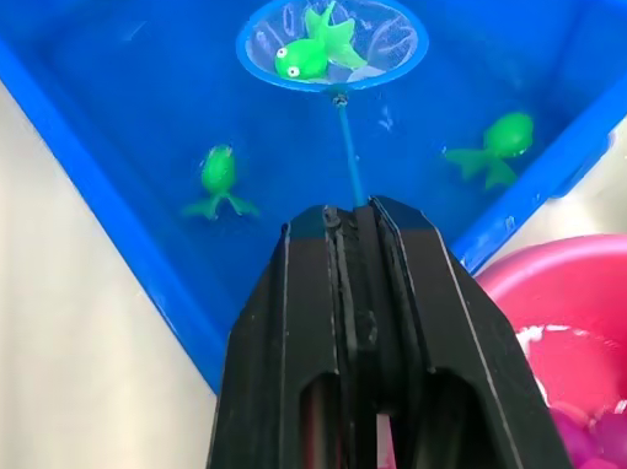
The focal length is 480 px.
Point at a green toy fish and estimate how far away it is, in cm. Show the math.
Pixel: (301, 60)
Edge pixels: (276, 53), (353, 32)
Size in pixels = sqrt((353 - 276)^2 + (53 - 32)^2) = 80 px
Real size ≈ 3.3 cm
Distance from the camera = focal length * real size / size in pixels = 480 * 3.3 / 80 = 19.8 cm
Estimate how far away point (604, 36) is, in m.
0.190
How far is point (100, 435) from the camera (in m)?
0.198
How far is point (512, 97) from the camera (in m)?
0.224
